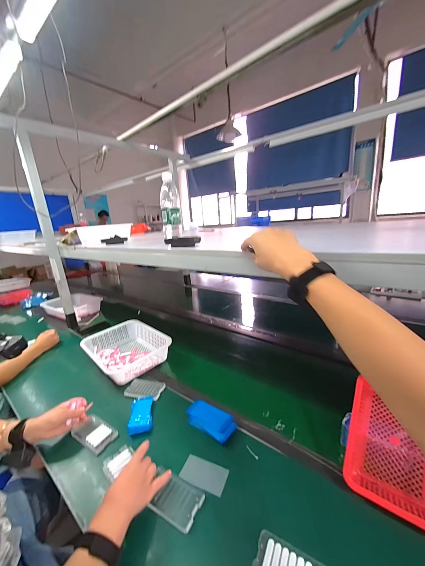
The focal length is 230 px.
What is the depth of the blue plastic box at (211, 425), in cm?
63.5
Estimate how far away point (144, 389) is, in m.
0.776
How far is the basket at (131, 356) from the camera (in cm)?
97.1
